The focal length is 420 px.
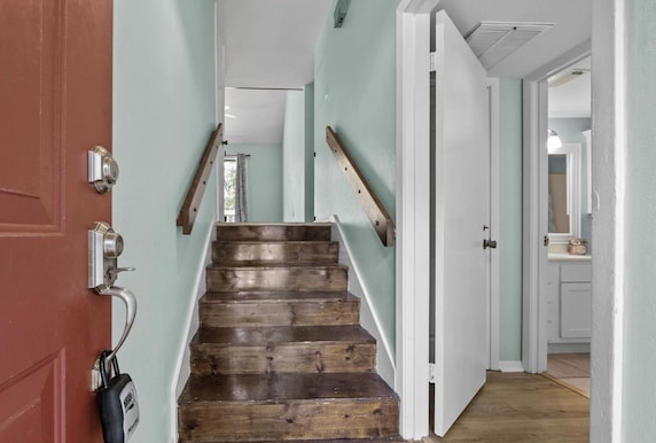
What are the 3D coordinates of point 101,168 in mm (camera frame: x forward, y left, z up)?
(683, 378, 89)

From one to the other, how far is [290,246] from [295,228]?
310 millimetres

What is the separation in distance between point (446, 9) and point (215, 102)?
5.85ft

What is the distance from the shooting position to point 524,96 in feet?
9.70

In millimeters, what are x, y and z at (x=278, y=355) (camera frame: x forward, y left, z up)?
(2124, 256, -684)

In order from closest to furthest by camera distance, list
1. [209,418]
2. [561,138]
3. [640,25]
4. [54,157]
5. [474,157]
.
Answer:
[54,157] → [640,25] → [209,418] → [474,157] → [561,138]

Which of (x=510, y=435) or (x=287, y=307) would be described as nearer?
(x=510, y=435)

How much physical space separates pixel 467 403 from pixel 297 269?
125 centimetres

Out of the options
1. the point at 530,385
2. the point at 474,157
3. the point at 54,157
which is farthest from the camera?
the point at 530,385

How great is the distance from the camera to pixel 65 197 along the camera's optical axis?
0.60m

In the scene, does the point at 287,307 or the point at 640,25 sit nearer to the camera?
the point at 640,25

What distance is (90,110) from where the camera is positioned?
0.68m

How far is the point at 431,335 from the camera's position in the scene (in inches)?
115

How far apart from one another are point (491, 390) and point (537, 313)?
2.27ft

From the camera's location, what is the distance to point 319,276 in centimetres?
277

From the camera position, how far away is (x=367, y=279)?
2.42 metres

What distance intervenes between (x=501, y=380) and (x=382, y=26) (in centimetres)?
229

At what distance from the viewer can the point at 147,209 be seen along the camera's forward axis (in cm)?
137

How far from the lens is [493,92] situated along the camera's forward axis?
2908 millimetres

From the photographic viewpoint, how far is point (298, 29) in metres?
3.97

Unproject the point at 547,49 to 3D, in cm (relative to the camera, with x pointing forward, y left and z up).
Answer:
(253, -131, 102)

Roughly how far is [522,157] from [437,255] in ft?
4.90

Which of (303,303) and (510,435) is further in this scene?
(303,303)
